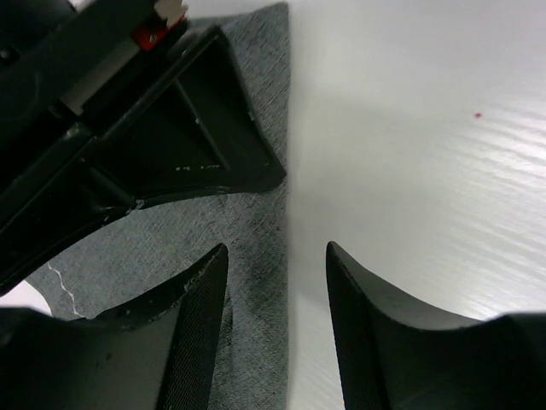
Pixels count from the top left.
Is the spot at (341, 206) nearer the camera than the spot at (363, 389) is? (Y/N)
N.
Is the spot at (55, 148) nearer the camera than the spot at (291, 190) is? (Y/N)
Y.
Is the spot at (181, 338) nearer the camera than the spot at (220, 219) is? (Y/N)
Y.
Is the spot at (278, 228) out past 7.4 centimeters from the camera? (Y/N)
Y.
Give the 3D distance separating the spot at (363, 389) and the spot at (220, 219). I need it in cm.
13 centimeters.
Straight-line distance, the spot at (55, 148) to the spot at (291, 190) in cm?
12 centimeters.
